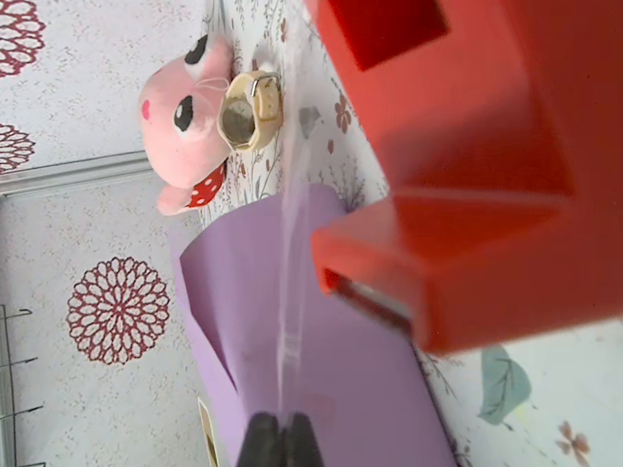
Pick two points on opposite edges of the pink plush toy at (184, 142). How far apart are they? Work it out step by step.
True span ≈ 14.6 cm
Edge pixels: (184, 211), (185, 55)
Span in the image = √((185 − 184)² + (211 − 55)²) = 156 px
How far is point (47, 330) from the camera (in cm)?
77.0
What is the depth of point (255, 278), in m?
0.192
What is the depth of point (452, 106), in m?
0.078
